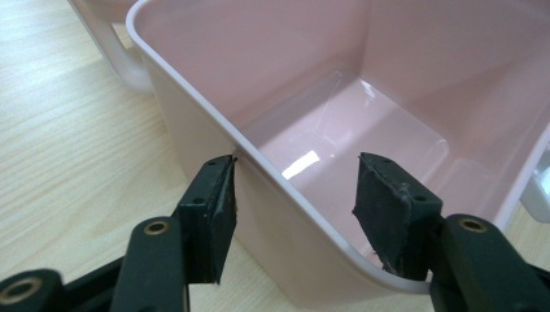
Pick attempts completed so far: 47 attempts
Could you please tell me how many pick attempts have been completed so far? 47 attempts.
What distance is pixel (258, 89) from the camera at in m? Round it. 0.23 m.
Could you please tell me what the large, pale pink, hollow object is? A plastic bin.
What's the depth to the box wall at pixel (204, 133) in m? Round it. 0.10 m.
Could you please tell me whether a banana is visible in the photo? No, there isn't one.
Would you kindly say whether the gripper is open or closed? The gripper is open, with its two fingers apart.
